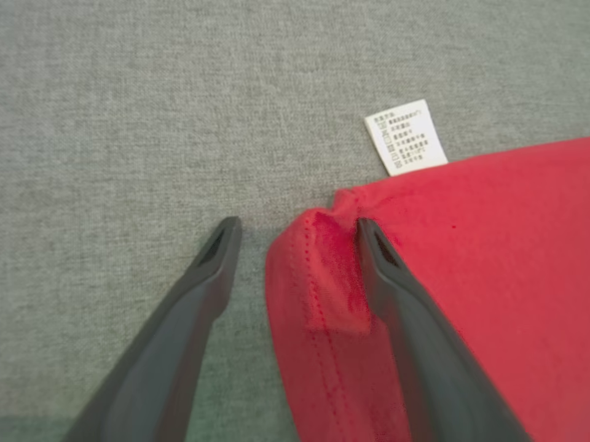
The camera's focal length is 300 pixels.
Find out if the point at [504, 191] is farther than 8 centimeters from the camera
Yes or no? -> yes
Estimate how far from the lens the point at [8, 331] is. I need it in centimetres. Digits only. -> 8.1
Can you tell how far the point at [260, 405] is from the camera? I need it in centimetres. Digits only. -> 9.1
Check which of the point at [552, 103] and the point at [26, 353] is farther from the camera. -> point at [552, 103]
